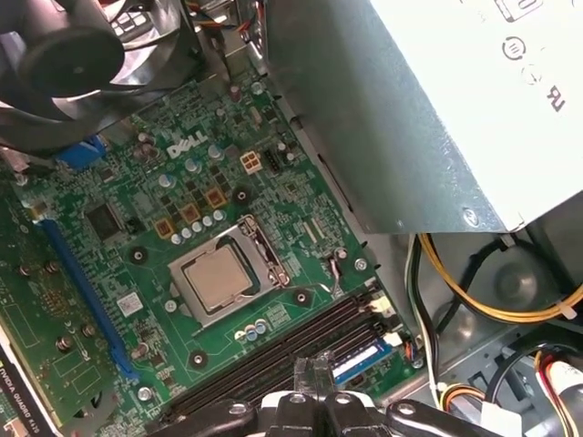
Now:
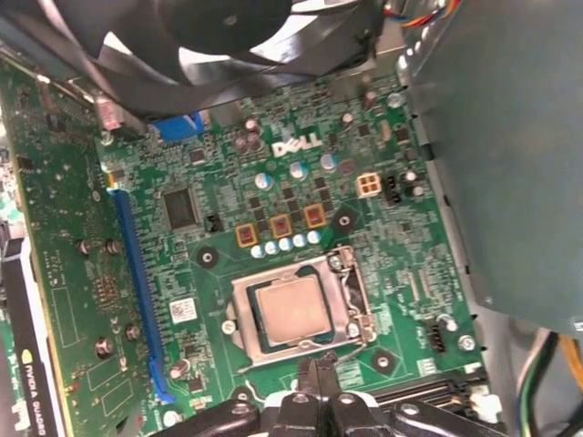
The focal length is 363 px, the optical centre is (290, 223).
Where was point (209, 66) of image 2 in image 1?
[85, 101]
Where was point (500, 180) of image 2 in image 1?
[335, 133]
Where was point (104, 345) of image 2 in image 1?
[63, 342]
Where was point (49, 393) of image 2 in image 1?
[24, 384]
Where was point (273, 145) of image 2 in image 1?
[168, 149]
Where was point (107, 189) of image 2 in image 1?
[34, 222]
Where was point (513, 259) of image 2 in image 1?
[363, 190]
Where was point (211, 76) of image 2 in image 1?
[88, 108]
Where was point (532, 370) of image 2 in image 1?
[410, 269]
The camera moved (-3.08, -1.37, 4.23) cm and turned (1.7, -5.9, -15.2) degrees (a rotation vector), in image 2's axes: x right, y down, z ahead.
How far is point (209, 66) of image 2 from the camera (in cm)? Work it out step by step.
Match in image 1: (85, 101)
Lens distortion: small
Without the rotation = (85, 101) rotated by (-1.7, 5.9, 15.2) degrees = (168, 76)
Disparity in x = 168 - 209 = -41 px
Pixels from centre = 168 - 290 = -122 px
Depth = (focal length * move right - pixels from centre * move ahead) / disparity = (363 * (-3.08) - (-122) * 4.23) / (-41) = (-1118.04 - (-516.06)) / (-41) = -601.98 / (-41) = 14.7 cm
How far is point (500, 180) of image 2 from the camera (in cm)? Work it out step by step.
Match in image 1: (335, 133)
Lens distortion: small
Without the rotation = (335, 133) rotated by (-1.7, 5.9, 15.2) degrees = (394, 163)
Disparity in x = 394 - 500 = -106 px
Pixels from centre = 394 - 290 = 104 px
Depth = (focal length * move right - pixels from centre * move ahead) / disparity = (363 * (-3.08) - 104 * 4.23) / (-106) = (-1118.04 - 439.92) / (-106) = -1557.96 / (-106) = 14.7 cm
